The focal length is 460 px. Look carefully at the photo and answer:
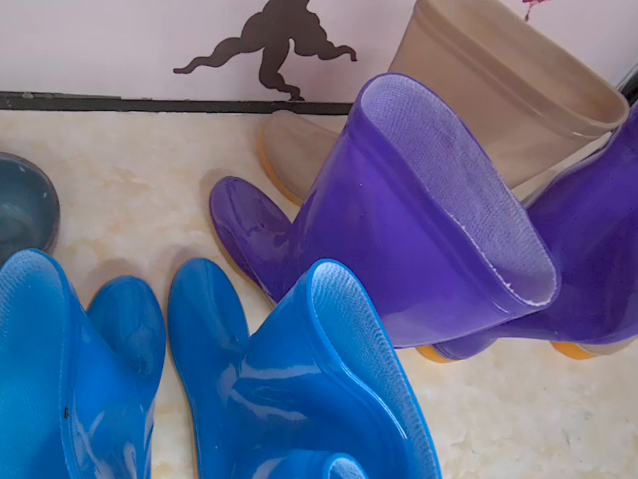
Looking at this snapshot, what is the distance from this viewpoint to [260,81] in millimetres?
653

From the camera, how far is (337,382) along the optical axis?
0.747 ft

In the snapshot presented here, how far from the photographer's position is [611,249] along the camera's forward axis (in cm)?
41.6

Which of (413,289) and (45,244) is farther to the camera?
(45,244)

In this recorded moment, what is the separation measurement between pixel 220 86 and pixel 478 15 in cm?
34.3

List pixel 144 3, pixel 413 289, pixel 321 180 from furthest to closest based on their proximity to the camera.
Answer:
pixel 144 3 → pixel 321 180 → pixel 413 289

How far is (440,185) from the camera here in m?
0.294

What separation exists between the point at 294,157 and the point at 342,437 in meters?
0.380

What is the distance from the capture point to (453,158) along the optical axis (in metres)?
0.310

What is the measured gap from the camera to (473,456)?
20.77 inches

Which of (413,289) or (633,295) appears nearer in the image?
(413,289)

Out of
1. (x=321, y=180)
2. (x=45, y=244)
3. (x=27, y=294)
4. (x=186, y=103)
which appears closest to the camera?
(x=27, y=294)

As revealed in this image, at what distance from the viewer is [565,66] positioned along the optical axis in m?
0.404

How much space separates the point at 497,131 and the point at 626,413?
405mm

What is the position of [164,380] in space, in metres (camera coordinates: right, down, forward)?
(-0.156, 0.134, 0.431)

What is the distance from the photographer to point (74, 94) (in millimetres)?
559

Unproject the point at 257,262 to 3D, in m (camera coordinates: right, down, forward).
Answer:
(-0.066, 0.022, 0.470)

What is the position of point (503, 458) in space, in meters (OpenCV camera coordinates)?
(0.186, 0.221, 0.540)

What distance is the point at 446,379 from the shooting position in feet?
1.831

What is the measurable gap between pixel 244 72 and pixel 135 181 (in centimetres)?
21.6

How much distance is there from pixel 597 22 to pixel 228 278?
638 millimetres

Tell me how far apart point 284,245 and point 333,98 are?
338 millimetres

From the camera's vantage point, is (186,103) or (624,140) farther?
(186,103)
